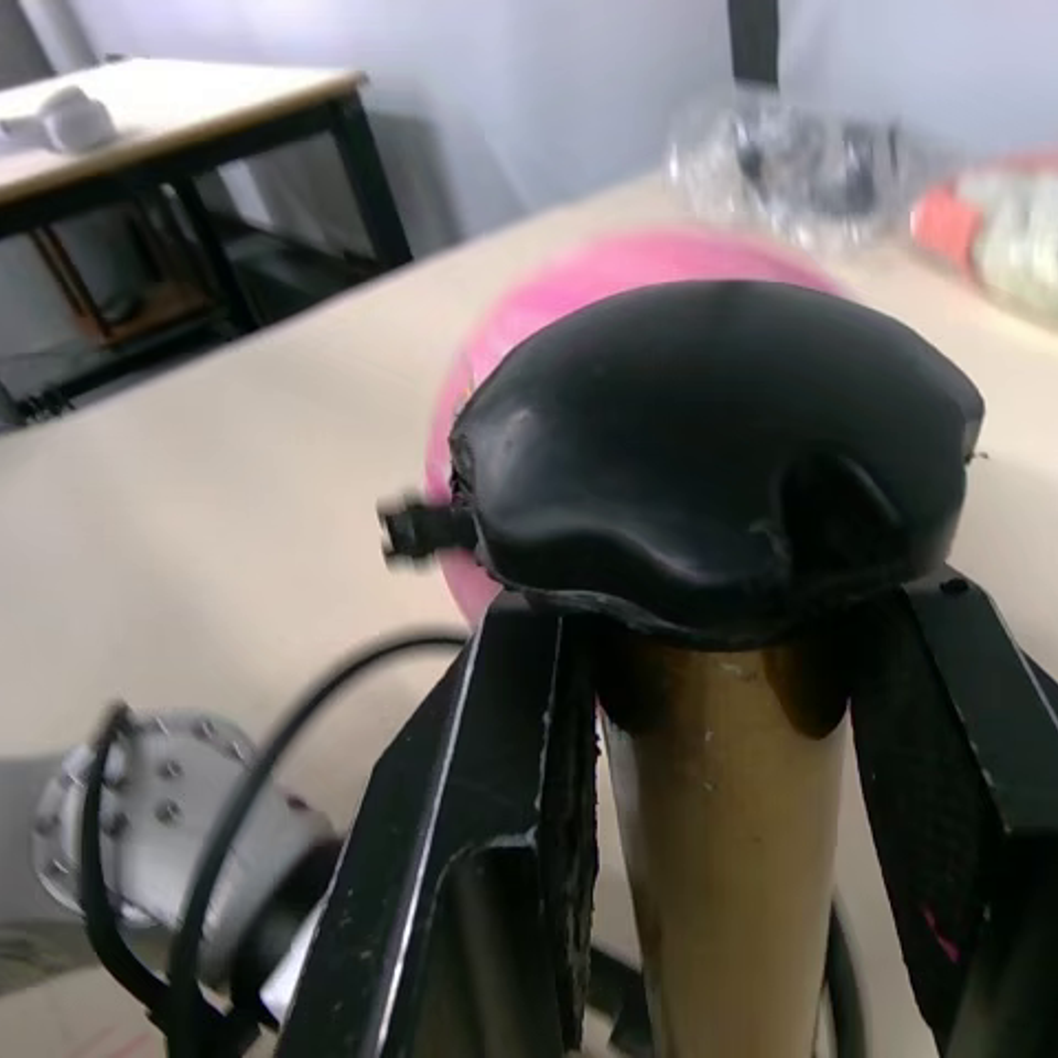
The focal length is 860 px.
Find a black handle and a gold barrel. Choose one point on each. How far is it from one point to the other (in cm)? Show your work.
Black handle: pixel (713, 461), depth ~ 6.4 cm
Gold barrel: pixel (726, 858), depth ~ 9.6 cm
Difference in the image plane ~ 4.2 cm
Depth difference = 9.6 - 6.4 = 3.2 cm
Straight-line distance = sqrt(difference in the image plane**2 + depth difference**2) = sqrt(4.2**2 + 3.2**2) = 5.3 cm
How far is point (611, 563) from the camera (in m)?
0.064
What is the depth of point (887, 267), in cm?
59.9
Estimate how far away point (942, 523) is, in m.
0.068
